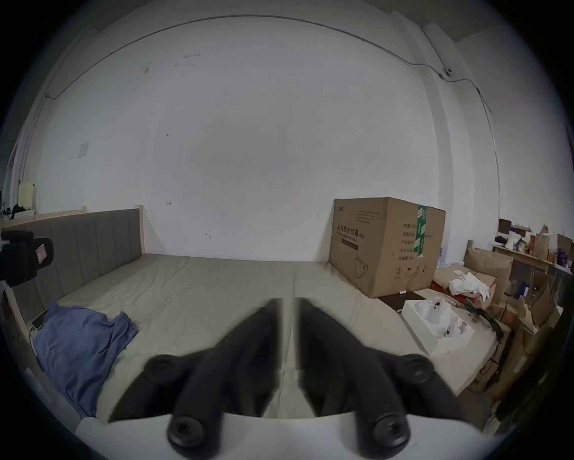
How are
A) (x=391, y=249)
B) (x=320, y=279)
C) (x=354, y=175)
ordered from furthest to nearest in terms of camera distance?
(x=354, y=175)
(x=320, y=279)
(x=391, y=249)

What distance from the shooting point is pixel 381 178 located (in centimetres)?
124.7

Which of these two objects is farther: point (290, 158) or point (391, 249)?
point (290, 158)

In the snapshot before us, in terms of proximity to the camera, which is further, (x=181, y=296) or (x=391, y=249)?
(x=391, y=249)

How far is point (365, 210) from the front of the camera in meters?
0.859

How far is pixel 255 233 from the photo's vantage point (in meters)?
1.203

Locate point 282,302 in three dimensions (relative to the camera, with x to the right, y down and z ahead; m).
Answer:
(-0.020, 0.303, 0.678)

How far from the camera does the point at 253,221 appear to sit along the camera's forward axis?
118.9cm

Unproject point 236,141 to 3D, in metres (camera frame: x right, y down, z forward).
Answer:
(-0.361, -0.638, 1.083)

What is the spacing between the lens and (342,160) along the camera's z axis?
1203 millimetres

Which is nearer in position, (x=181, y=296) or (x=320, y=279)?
(x=181, y=296)

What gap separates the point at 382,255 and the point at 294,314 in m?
0.476

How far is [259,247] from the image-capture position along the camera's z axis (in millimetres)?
1221

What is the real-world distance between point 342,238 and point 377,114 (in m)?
1.178

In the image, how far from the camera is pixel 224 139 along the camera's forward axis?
1.067 m

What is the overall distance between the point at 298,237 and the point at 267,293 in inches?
23.31

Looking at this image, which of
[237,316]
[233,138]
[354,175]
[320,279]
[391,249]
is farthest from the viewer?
[354,175]

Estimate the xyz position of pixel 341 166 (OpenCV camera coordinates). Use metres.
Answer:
(0.424, -0.493, 1.210)

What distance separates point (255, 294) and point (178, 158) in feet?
3.617

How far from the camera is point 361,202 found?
89.3cm

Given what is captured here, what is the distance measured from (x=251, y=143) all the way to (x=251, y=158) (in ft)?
0.383

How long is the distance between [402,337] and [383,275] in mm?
342

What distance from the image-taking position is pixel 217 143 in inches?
41.91
